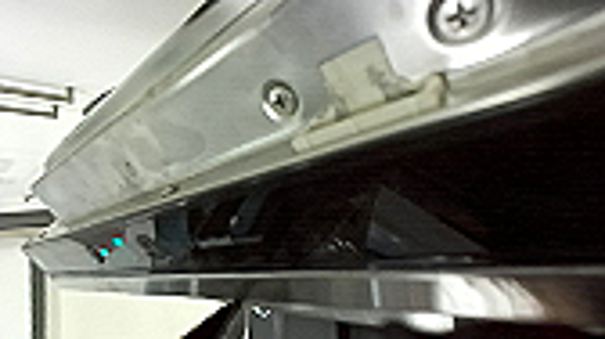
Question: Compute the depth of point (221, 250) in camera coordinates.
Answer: 18 cm

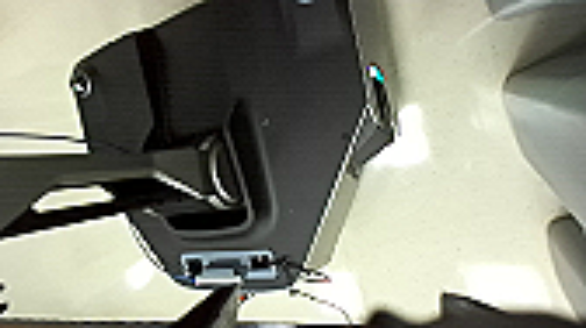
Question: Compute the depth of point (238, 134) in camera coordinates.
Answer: 52 cm

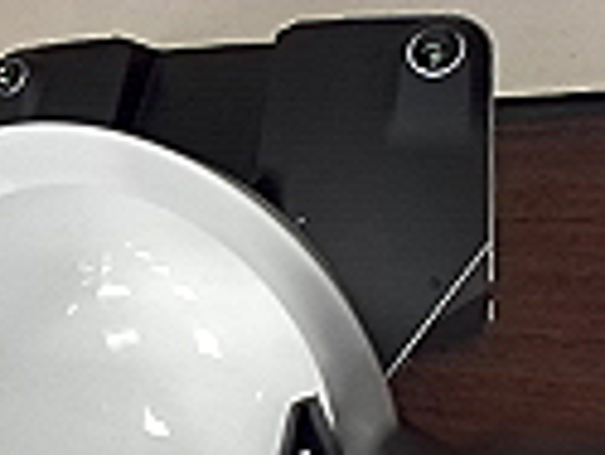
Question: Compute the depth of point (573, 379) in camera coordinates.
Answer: 62 cm

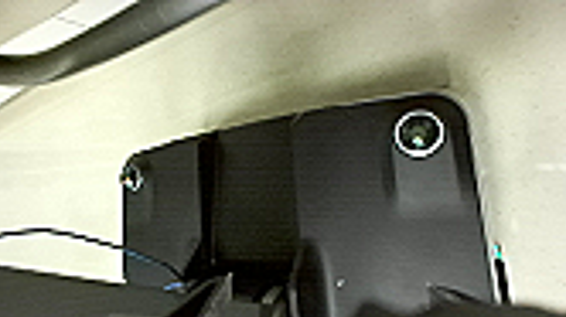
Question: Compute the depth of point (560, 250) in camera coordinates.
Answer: 53 cm

